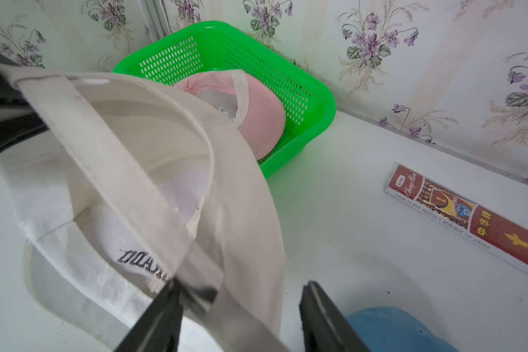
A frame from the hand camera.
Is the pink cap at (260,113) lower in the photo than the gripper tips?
No.

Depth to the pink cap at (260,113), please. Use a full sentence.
From the look of it, the pink cap is 18.1 in from the camera.

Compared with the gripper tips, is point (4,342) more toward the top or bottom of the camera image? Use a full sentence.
Point (4,342) is nearer the bottom of the camera image than the gripper tips.

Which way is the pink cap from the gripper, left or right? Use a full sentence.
The pink cap lies to the gripper's right.

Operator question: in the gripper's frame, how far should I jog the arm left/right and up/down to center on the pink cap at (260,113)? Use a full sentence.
Aligning the claw with the pink cap at (260,113) in the tool frame takes 1.6 in right and 1.9 in down.

